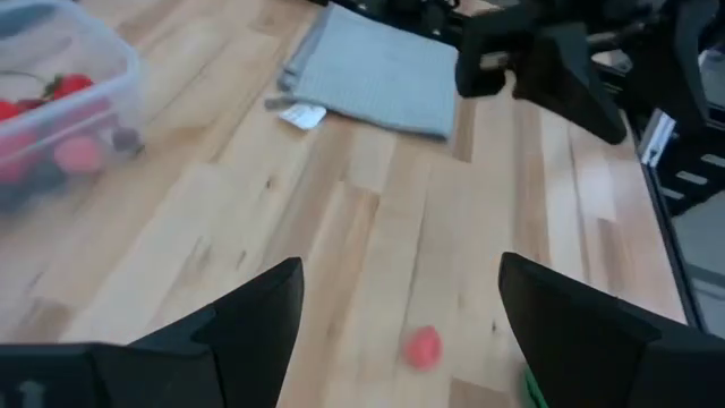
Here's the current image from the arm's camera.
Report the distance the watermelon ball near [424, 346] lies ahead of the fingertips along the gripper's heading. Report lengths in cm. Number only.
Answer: 12.1
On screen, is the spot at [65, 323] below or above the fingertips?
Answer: below
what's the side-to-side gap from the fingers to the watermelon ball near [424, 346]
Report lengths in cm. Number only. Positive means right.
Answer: 3.2
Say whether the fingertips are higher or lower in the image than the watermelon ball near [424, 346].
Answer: higher
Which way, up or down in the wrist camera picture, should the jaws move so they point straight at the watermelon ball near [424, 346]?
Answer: down
